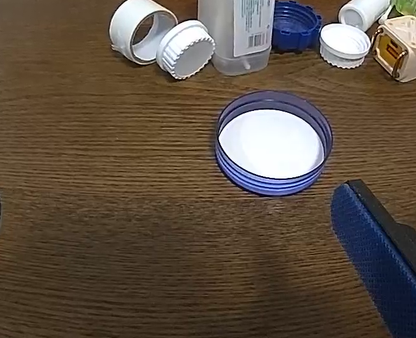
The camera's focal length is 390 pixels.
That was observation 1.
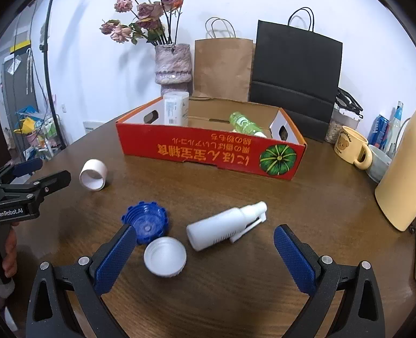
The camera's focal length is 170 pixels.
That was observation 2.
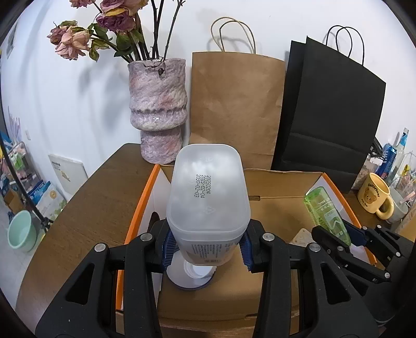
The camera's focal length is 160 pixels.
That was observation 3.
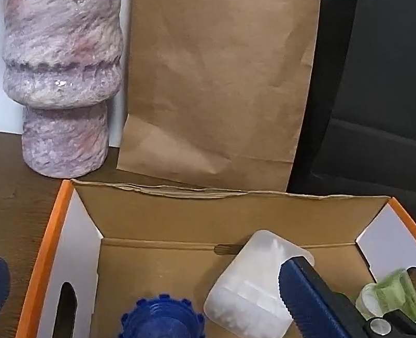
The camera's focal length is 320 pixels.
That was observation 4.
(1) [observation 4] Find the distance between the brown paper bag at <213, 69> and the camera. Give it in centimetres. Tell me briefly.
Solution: Depth: 31.7 cm.
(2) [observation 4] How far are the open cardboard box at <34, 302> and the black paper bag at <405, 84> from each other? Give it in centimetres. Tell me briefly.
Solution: That's roughly 36.6 cm.
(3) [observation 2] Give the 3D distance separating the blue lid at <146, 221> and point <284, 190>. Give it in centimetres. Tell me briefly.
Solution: I get 20.1 cm.
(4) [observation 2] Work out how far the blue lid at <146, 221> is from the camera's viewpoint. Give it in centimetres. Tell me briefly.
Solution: Roughly 17.1 cm from the viewpoint.
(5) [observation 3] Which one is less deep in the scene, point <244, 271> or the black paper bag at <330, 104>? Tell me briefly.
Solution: Closer: point <244, 271>
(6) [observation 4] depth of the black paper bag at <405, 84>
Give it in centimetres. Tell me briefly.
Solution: Depth: 28.2 cm.
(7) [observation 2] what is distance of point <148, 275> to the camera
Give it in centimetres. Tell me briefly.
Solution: That's 12.9 cm.
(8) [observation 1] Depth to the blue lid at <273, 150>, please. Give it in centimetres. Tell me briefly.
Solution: Estimated at 22.4 cm.
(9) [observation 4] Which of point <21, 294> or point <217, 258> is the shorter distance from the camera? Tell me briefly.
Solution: The closer one is point <21, 294>.
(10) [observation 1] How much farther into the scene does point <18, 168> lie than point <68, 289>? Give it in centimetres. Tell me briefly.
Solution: Roughly 4.0 cm.
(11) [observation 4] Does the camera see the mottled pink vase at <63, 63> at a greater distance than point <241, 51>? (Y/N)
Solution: N
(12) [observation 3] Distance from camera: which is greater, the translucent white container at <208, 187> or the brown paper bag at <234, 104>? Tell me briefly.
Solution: Looks like the brown paper bag.
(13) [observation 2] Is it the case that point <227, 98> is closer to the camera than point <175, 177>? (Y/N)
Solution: N
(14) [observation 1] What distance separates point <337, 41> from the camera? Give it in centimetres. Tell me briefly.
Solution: The camera is 26.8 cm from point <337, 41>.
